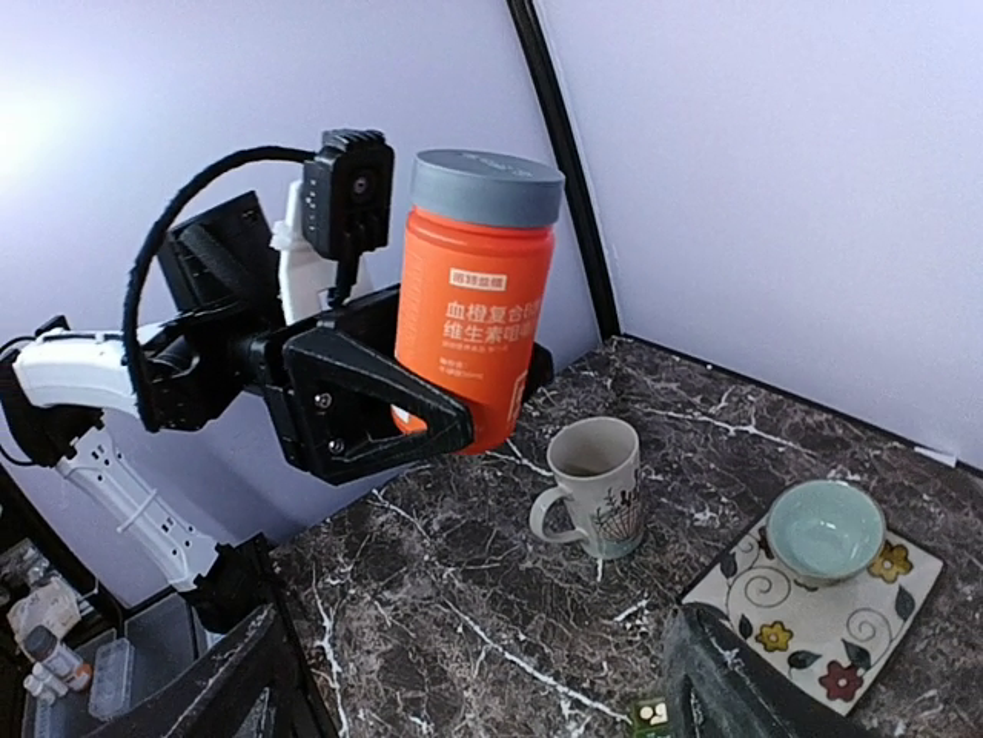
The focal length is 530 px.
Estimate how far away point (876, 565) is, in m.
0.39
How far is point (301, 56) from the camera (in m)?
0.59
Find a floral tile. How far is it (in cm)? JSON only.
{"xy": [831, 637], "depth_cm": 35.8}
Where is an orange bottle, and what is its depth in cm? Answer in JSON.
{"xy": [486, 208], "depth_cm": 15.8}
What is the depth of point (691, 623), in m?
0.09
